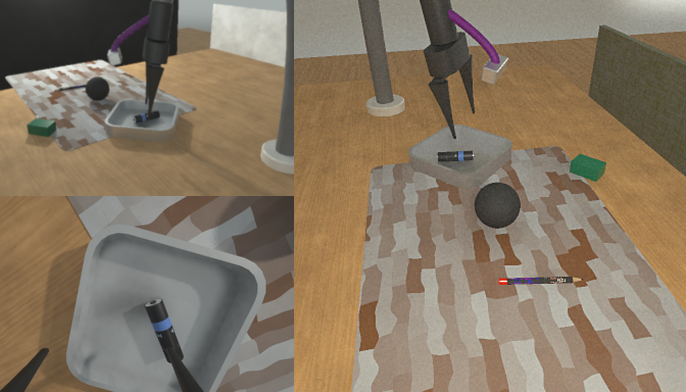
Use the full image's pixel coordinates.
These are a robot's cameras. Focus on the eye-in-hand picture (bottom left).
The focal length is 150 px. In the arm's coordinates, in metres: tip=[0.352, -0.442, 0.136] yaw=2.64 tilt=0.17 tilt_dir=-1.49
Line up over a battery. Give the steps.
Battery: pixel (163, 327)
Going straight down, the gripper lands at: (116, 325)
Gap right in the image ≈ 0.048 m
Gap up in the image ≈ 0.007 m
Image right, in the arm's axes = (cos(yaw), sin(yaw)) = (cos(2.64), sin(2.64)) = (-0.877, 0.481)
Image up, in the arm's axes = (-sin(yaw), cos(yaw)) = (-0.481, -0.877)
Move = gap right × image right + gap up × image up = 0.048 × (-0.877, 0.481) + 0.007 × (-0.481, -0.877) = (-0.045, 0.017) m
New position = tip + move = (0.352, -0.442) + (-0.045, 0.017) = (0.307, -0.425) m
Distance to move = √((-0.045)² + 0.017²) = 0.048 m
Lined up before moving (within 0.02 m)? 0.048 ≥ 0.02, so no
